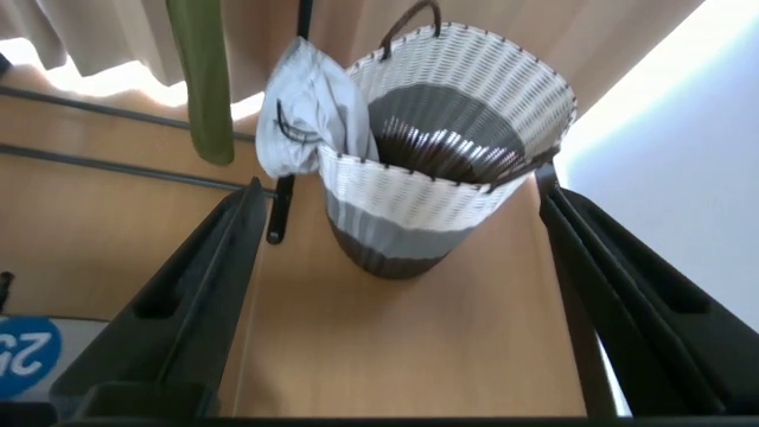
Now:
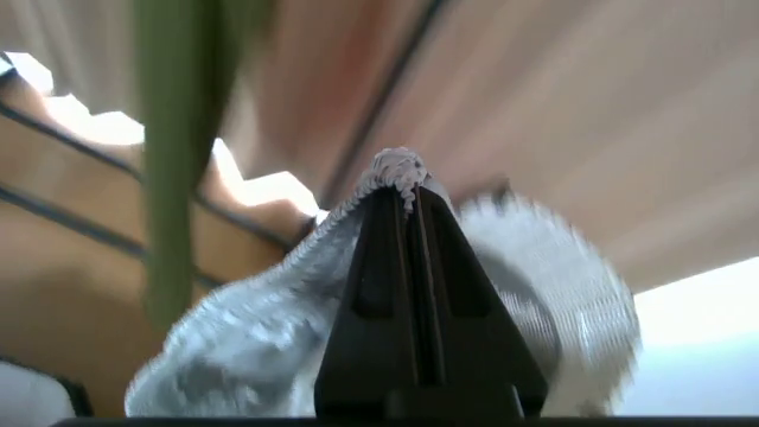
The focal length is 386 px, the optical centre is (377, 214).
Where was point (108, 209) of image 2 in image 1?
[127, 149]
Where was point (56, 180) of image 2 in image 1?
[76, 137]
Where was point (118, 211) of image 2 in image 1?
[135, 149]
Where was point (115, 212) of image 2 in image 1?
[133, 151]
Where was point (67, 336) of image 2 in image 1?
[131, 246]
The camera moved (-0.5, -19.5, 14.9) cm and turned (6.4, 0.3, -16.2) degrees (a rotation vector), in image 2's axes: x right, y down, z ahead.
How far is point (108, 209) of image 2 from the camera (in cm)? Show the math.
Same point in image 1: (127, 149)
Lens distortion: small
Without the rotation = (127, 149) rotated by (-6.4, -0.3, 16.2) degrees = (151, 126)
Parallax in y = 126 − 209 = -83 px
Pixels from centre = 126 − 214 = -88 px
Depth = (focal length × move down − pixels from centre × move ahead) / parallax = (386 × (-19.5) − (-88) × 14.9) / (-83) = (-7527 − (-1311.2)) / (-83) = -6215.8 / (-83) = 74.9 cm
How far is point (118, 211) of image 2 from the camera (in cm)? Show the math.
Same point in image 1: (135, 149)
Lens distortion: small
Without the rotation = (135, 149) rotated by (-6.4, -0.3, 16.2) degrees = (159, 128)
Parallax in y = 128 − 211 = -83 px
Pixels from centre = 128 − 214 = -86 px
Depth = (focal length × move down − pixels from centre × move ahead) / parallax = (386 × (-19.5) − (-86) × 14.9) / (-83) = (-7527 − (-1281.4)) / (-83) = -6245.6 / (-83) = 75.2 cm
